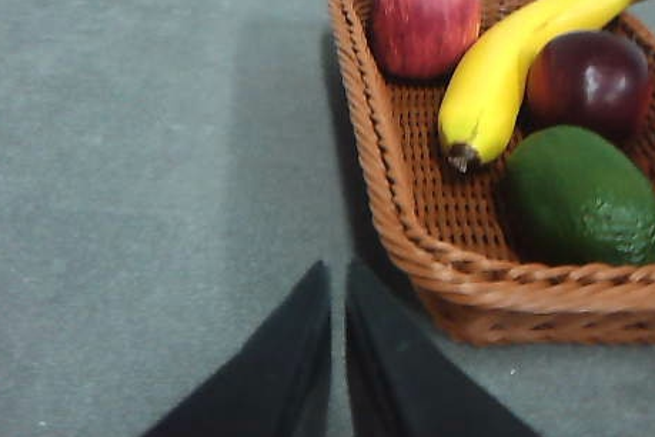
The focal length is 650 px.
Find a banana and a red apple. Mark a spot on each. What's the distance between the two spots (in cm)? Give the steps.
Banana: at (485, 93), depth ≈ 33.9 cm
Red apple: at (424, 23), depth ≈ 38.1 cm
Offset across the image ≈ 5.1 cm
Depth offset = 38.1 − 33.9 = 4.2 cm
Straight-line distance = √(offset across the image² + depth offset²) = √(5.1² + 4.2²) = 6.6 cm
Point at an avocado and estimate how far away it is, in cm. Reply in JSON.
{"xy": [580, 202], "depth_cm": 26.0}
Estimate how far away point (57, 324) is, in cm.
24.6
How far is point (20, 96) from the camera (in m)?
0.372
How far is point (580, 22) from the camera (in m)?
0.397
